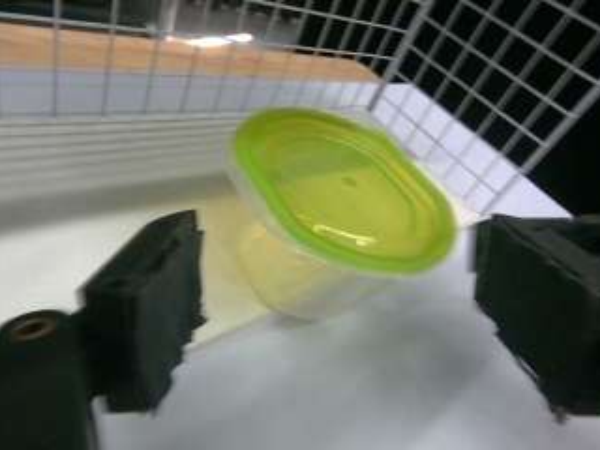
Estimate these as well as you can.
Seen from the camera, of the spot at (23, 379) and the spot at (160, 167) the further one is the spot at (160, 167).
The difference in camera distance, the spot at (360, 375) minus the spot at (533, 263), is 12.0 centimetres.
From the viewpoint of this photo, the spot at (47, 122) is 22.2 centimetres away.
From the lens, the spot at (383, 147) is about 22.0 centimetres away.
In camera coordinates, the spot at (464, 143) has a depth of 47.5 centimetres.
